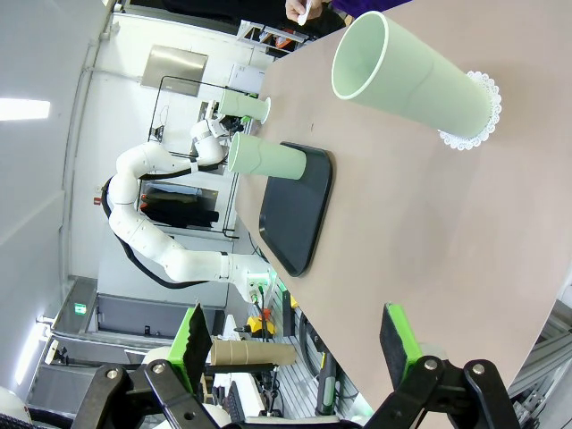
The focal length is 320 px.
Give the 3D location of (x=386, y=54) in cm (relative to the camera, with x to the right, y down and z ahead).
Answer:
(7.5, -13.0, 21.6)

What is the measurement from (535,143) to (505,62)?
0.341ft

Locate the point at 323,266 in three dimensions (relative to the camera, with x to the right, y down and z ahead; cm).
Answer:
(6.3, 7.4, 57.6)

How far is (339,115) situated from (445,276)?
38.7cm

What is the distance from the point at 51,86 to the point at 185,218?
8.402 feet

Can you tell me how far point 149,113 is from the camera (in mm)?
3899

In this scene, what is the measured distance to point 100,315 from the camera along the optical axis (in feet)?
15.031

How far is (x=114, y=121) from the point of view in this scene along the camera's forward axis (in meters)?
3.778

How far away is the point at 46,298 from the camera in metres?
3.437

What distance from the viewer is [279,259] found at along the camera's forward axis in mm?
737

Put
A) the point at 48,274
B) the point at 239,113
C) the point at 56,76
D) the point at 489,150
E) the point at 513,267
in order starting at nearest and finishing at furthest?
the point at 513,267, the point at 489,150, the point at 239,113, the point at 56,76, the point at 48,274

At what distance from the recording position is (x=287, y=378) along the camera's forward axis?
95.8cm

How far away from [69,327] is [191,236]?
7.423 ft

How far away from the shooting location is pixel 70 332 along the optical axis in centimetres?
353.3

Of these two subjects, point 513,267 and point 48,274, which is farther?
point 48,274

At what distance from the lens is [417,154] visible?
391mm

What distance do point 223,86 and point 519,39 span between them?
14.370 feet

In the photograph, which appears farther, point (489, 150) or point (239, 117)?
point (239, 117)

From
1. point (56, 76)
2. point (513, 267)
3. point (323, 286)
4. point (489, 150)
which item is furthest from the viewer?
point (56, 76)

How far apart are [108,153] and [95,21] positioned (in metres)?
1.832

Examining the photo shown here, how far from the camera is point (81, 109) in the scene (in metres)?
3.501

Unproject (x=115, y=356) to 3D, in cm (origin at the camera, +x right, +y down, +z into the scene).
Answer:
(-211.0, 159.2, 333.9)

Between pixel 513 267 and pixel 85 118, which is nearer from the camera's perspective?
pixel 513 267
